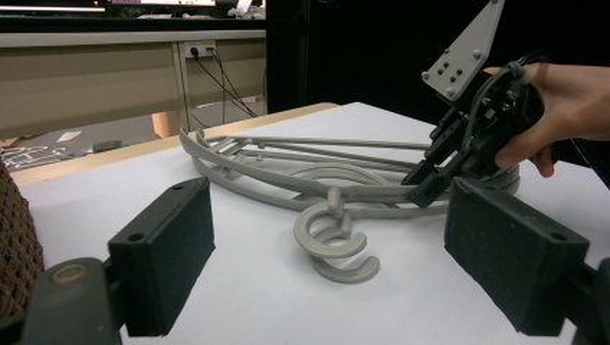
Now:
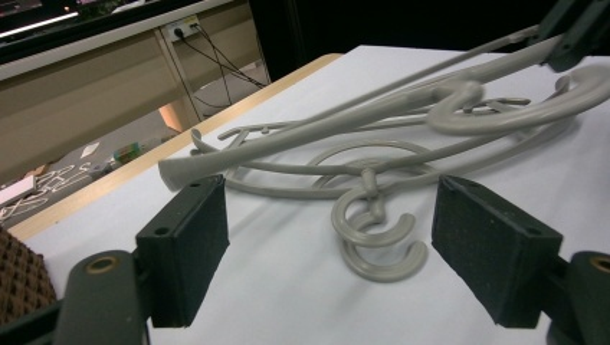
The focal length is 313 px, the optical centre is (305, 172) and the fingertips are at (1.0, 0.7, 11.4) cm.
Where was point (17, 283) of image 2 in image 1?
[4, 223]
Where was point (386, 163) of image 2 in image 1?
[352, 186]
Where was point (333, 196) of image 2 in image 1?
[302, 207]
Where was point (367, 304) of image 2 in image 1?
[330, 300]
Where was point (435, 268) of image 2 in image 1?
[385, 279]
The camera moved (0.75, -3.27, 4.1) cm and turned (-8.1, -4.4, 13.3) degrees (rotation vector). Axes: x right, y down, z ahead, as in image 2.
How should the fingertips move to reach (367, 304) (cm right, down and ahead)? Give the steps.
Match in image 1: (330, 300)
Lens distortion: small
With the camera's turn undone = (330, 300) rotated by (8.1, 4.4, -13.3) degrees = (376, 241)
Parallax in y = 241 - 304 = -63 px
Pixels from centre = 241 - 172 = 69 px
Depth = (focal length * move down - pixels from centre * move ahead) / parallax = (313 * (-3.27) - 69 * 4.1) / (-63) = (-1023.51 - 282.9) / (-63) = -1306.41 / (-63) = 20.7 cm
Right of the camera = (x - centre x) * depth / focal length = (367 - 305) * 20.7 / 313 = 4.1 cm
Down from the camera = (y - centre y) * depth / focal length = (304 - 172) * 20.7 / 313 = 8.7 cm
Offset = (right, down, depth) - fingertips = (4.1, 8.7, 20.7) - (1.0, 0.7, 11.4) = (3.1, 8.0, 9.3) cm
Would the fingertips close on that exact spot? no
